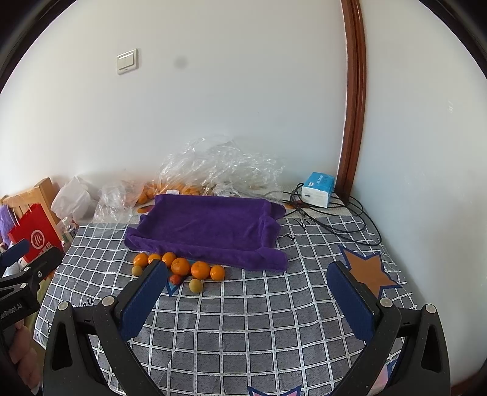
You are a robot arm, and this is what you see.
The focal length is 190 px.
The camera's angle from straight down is 58°.
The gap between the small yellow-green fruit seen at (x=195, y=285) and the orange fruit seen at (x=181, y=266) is 3 centimetres.
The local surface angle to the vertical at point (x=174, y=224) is 87°.
